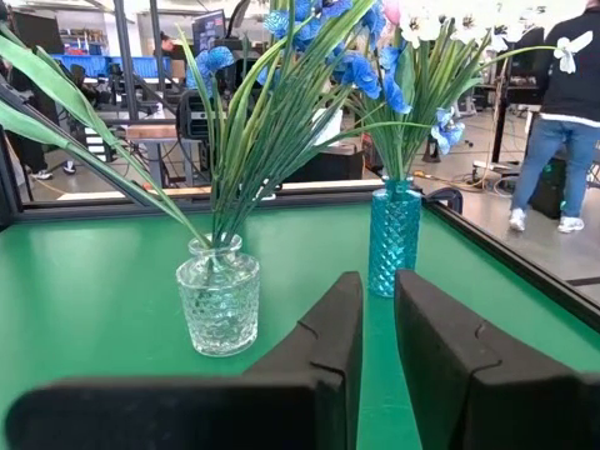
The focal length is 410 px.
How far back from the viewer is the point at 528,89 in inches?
138.17

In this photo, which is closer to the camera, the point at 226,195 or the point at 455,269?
the point at 226,195

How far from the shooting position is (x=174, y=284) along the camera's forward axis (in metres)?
0.493

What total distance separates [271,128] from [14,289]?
39.4 centimetres

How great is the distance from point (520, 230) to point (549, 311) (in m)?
2.762

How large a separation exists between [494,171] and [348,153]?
6.834ft

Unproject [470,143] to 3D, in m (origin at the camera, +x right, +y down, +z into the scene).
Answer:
(2.168, -1.039, 4.990)

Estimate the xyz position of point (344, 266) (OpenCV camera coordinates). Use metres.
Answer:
(0.058, 0.054, 0.523)

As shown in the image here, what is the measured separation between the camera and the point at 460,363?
0.060m

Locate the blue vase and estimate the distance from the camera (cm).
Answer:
(394, 250), 42.6 cm

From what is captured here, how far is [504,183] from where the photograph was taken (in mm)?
3717

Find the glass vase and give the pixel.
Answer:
(219, 300)

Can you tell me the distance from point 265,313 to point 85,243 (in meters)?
0.338

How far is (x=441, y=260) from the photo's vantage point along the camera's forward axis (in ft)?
1.741

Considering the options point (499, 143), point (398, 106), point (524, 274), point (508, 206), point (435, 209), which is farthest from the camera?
point (499, 143)

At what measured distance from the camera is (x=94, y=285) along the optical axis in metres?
0.495

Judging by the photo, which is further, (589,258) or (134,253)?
(589,258)

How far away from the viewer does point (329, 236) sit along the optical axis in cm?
61.9

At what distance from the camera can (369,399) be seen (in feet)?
1.015
